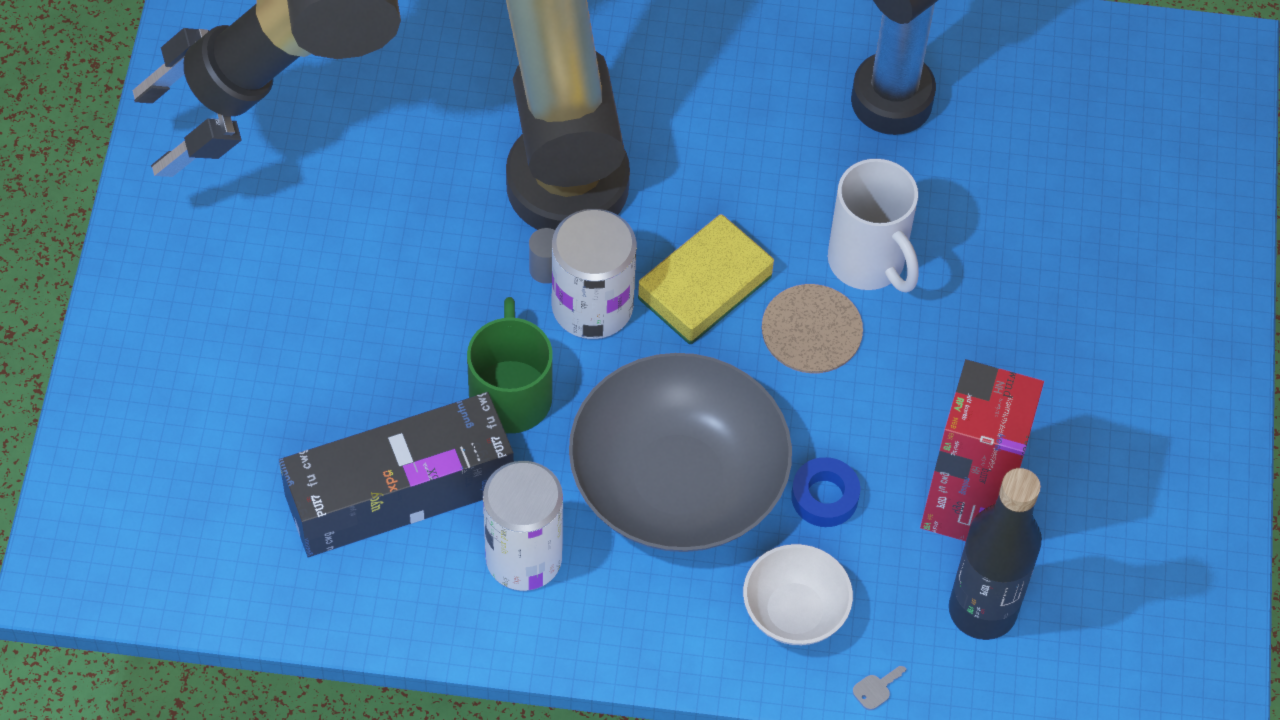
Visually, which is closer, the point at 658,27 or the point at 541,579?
the point at 541,579

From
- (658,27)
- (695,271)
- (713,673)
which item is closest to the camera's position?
(713,673)

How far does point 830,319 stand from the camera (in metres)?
2.648

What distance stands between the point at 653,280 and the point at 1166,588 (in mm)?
529

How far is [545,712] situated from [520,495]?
102.8 centimetres

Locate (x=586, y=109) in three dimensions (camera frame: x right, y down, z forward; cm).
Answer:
(-4.7, -21.9, 255.9)

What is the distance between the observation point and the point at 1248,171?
2.745 metres

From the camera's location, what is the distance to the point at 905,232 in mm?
2606

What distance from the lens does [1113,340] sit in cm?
265.0

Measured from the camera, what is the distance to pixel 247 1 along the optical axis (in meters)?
2.810

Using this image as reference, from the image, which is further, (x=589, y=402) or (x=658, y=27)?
(x=658, y=27)

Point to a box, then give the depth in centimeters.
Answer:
[979,445], 239.6 centimeters

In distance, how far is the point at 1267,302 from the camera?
2675mm

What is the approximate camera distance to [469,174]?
271.9 centimetres

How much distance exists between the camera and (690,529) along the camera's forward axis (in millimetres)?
2535

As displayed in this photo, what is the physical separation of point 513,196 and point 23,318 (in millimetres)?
1170

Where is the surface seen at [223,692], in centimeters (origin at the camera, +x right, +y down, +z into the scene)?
(-48.5, 38.7, 340.3)

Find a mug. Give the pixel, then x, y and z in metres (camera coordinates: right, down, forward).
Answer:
(512, 369), at (-0.114, 0.008, 2.613)

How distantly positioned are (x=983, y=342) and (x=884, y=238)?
0.463 feet
